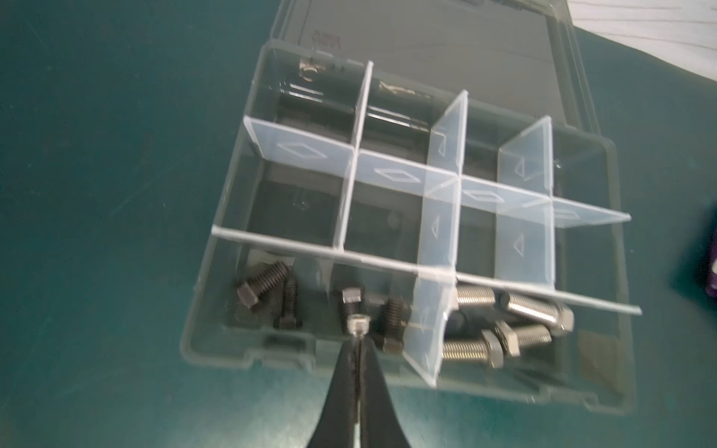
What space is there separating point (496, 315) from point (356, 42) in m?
0.27

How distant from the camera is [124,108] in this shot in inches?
7.79

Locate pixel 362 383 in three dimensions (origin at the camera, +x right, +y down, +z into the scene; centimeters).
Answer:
(0.3, 4.8, 7.8)

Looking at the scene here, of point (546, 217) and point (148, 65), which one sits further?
point (148, 65)

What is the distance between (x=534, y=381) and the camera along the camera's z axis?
0.18 metres

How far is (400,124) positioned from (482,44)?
0.468 feet

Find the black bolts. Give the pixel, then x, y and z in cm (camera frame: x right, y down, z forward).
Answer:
(263, 288), at (-6.2, 4.6, 17.4)

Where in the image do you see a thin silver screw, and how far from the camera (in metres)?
(357,322), 0.092 metres

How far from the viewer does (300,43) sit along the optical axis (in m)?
0.23

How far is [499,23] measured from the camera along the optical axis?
284 mm

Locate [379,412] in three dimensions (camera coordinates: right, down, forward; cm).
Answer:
(0.7, 4.8, 6.7)

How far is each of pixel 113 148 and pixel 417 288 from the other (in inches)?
10.05

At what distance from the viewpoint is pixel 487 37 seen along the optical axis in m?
0.28

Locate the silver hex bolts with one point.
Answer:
(532,308)

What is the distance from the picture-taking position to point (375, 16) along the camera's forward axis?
256mm

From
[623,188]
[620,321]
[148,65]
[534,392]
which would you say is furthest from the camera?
[623,188]

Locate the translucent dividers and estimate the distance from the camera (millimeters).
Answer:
(446, 155), 192 millimeters

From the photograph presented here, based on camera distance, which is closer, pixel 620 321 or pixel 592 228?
pixel 620 321

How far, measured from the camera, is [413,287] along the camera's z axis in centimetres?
20.7

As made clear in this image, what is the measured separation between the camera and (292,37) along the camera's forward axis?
0.23 meters

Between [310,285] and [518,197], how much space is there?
0.17m
